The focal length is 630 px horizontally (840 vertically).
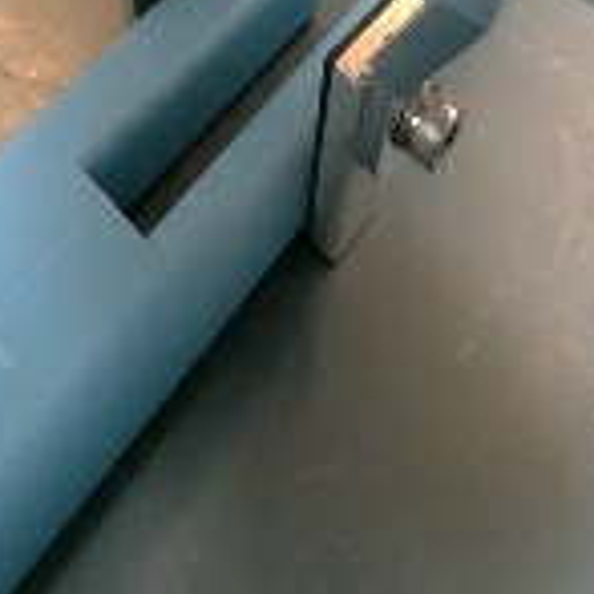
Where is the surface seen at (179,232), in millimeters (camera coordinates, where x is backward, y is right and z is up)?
(-124, -23, 10)

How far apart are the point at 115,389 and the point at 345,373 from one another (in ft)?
0.15

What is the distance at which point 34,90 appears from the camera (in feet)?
0.51

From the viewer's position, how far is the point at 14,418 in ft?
0.34

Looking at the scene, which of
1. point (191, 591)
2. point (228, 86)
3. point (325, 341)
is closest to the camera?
point (191, 591)

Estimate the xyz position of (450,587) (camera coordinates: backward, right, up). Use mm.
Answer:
(-114, 26, -37)

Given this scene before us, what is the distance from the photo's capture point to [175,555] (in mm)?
113

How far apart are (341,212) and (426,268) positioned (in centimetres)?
2.1

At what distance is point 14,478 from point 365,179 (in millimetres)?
79

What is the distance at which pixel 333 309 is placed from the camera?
0.13 m

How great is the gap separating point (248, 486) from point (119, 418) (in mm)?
26

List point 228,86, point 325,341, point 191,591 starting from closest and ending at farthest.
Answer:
point 191,591 < point 325,341 < point 228,86

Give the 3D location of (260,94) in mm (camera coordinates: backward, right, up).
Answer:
(-160, -9, 39)

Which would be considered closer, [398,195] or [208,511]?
[208,511]

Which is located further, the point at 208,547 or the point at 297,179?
the point at 297,179

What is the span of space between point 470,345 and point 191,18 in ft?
0.28

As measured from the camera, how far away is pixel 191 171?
15.1 cm

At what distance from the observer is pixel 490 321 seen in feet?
0.44

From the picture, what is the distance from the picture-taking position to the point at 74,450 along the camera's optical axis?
109 millimetres

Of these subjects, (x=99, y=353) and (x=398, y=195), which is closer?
(x=99, y=353)

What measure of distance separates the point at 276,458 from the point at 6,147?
74 mm

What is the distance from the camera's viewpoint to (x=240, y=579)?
0.368 feet

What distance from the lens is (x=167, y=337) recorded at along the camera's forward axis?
12.0cm
